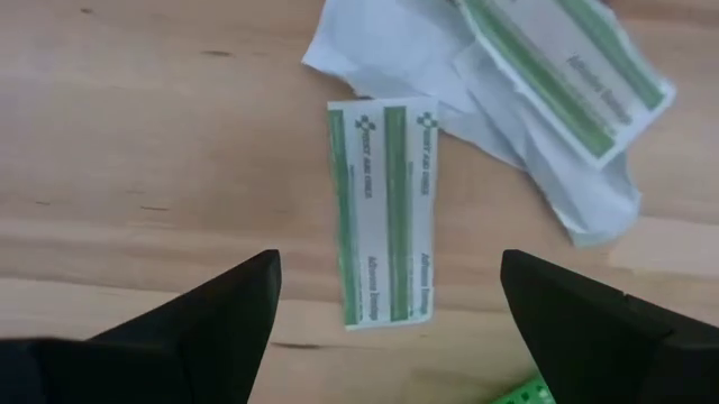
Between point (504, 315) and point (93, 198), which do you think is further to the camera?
point (504, 315)

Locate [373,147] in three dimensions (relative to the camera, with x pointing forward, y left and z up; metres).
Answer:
(0.118, -0.004, 0.019)

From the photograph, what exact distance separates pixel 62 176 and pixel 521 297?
14.5 cm

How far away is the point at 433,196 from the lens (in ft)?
0.41

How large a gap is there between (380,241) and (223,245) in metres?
0.06

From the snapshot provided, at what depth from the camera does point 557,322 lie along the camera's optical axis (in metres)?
0.08

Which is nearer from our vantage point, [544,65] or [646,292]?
[544,65]

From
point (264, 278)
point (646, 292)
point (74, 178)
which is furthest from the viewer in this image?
point (646, 292)

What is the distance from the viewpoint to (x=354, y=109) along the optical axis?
0.371ft

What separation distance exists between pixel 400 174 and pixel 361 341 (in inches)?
2.82

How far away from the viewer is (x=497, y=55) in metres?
0.10

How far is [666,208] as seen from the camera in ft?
0.43

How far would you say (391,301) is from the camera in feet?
0.46

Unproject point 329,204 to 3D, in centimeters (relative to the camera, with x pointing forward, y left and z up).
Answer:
(12.6, 1.1, 0.0)

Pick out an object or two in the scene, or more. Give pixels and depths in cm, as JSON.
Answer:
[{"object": "crumpled white wrapper", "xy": [539, 157], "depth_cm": 11.7}]

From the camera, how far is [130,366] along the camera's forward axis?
4.7cm

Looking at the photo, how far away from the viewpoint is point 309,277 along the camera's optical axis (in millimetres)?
135

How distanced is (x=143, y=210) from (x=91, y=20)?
0.190 feet
